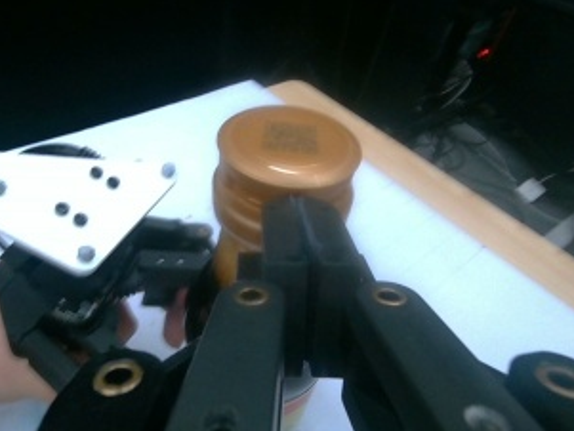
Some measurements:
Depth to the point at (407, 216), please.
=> Around 46.3 cm
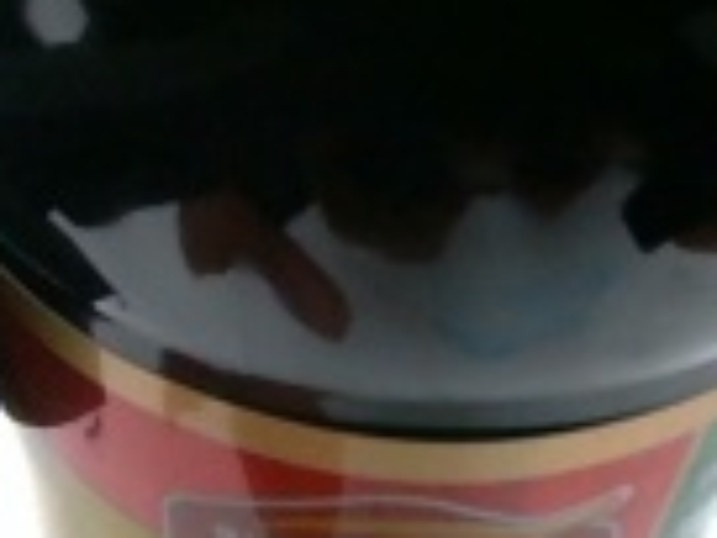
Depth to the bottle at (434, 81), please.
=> Around 5.6 cm
